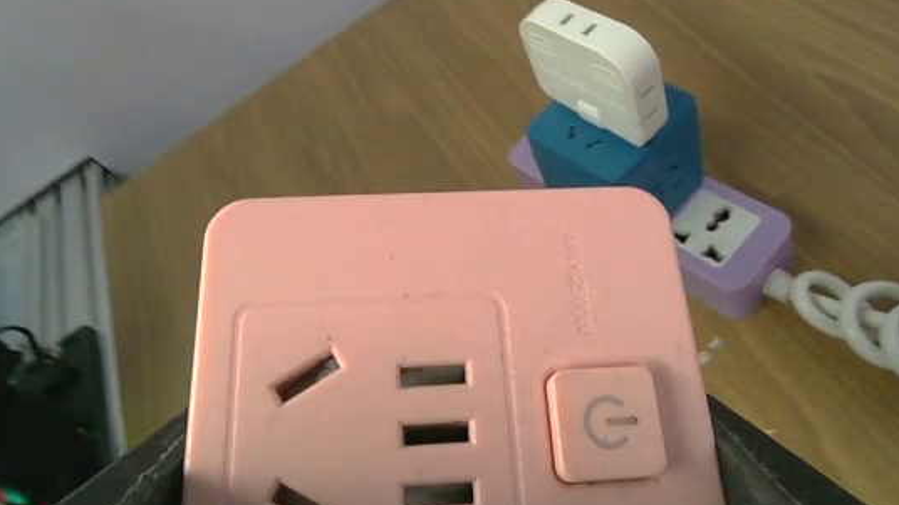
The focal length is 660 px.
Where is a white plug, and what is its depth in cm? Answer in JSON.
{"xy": [592, 62], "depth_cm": 25.7}
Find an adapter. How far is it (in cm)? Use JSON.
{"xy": [446, 411], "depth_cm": 7.3}
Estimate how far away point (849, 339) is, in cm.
26.8
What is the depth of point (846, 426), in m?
0.275
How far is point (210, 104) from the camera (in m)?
0.655
